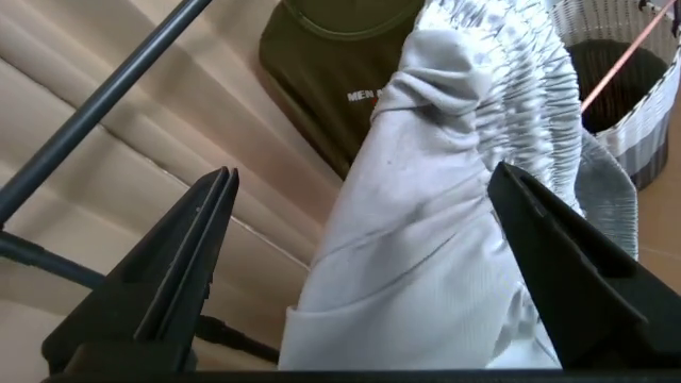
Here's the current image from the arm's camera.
**The spot at pixel (287, 202) — depth?**
818 mm

**Is the spot at pixel (295, 135) or the spot at pixel (70, 31) the nearer one?**
the spot at pixel (70, 31)

**Is the spot at pixel (63, 187) less than 390 mm out from the lens?**
no

**Compare the depth of the spot at pixel (380, 55) and the spot at pixel (644, 234); which is closer to the camera?**
the spot at pixel (380, 55)

**Tell me the distance from the viewpoint to the spot at pixel (343, 122).**
875 mm

